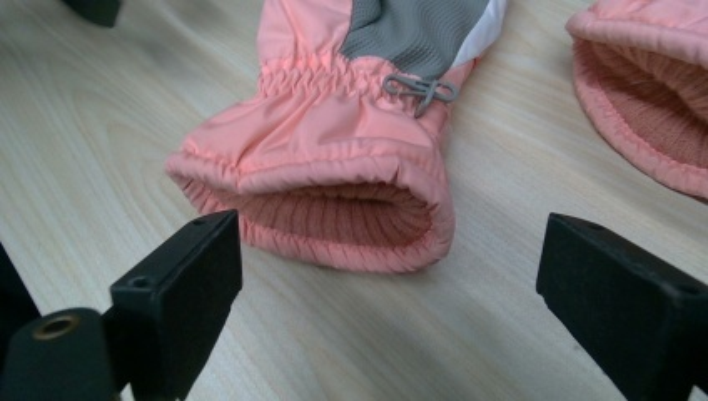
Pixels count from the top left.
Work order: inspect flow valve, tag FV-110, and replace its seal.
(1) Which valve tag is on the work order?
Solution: FV-110
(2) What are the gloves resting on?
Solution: A pale wood-grain surface
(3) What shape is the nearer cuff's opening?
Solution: A flattened oval
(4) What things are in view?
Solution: Two pink padded gloves, one with grey and white parts showing, lie on a pale wood-grain surface, with black gripper fingers at the edges.
(5) Depth estimate for the ribbed cuff at <334, 167>, please. Give it in millimetres. Digits only.
Solution: 90
